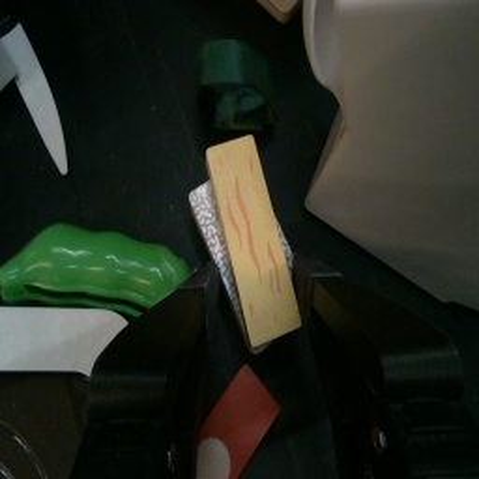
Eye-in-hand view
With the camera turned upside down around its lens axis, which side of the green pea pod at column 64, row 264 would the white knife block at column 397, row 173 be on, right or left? left
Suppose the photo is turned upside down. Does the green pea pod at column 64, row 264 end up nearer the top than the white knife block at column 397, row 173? yes
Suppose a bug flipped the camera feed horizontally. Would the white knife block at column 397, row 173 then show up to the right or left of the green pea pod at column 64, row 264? left
